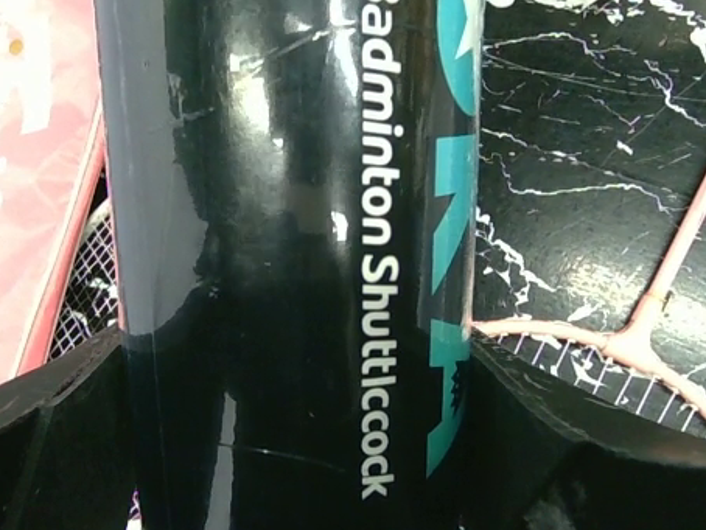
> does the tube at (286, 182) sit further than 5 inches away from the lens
No
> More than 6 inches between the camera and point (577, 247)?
Yes
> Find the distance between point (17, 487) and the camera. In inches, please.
About 3 inches
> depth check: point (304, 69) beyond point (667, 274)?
No
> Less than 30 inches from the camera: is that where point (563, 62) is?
Yes
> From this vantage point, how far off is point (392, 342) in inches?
About 4 inches
